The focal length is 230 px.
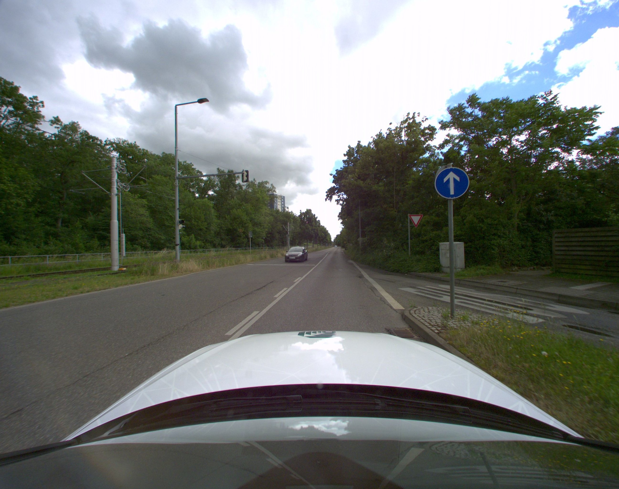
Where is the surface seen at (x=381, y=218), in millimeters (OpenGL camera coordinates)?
(6664, 2394, -22858)

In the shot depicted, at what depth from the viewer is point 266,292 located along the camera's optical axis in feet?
25.1

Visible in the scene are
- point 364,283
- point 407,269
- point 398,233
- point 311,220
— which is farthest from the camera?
point 311,220

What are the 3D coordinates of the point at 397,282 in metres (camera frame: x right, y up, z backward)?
(3.48, -1.60, -9.62)

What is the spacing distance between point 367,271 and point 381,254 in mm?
2445

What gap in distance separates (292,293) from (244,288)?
7.11ft

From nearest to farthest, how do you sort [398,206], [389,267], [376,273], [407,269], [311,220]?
[407,269]
[376,273]
[389,267]
[398,206]
[311,220]

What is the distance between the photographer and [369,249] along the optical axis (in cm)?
1908

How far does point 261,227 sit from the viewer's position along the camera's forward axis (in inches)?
2456

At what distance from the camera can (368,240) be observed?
2001 cm

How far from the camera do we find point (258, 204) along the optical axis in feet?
211

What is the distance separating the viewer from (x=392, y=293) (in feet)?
24.3

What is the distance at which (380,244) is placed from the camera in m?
18.8

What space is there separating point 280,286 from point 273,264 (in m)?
11.3

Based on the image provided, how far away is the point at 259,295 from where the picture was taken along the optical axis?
7.21 metres

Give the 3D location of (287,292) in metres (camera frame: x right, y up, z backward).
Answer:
(-0.87, -1.61, -7.61)

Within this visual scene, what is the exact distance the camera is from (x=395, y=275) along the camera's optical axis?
12226 mm

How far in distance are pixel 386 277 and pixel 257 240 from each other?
2141 inches

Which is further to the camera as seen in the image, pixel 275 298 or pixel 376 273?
pixel 376 273

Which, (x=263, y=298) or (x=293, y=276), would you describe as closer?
(x=263, y=298)

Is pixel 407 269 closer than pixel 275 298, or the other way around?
pixel 275 298

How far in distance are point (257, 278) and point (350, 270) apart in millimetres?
6175

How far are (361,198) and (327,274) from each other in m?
9.58
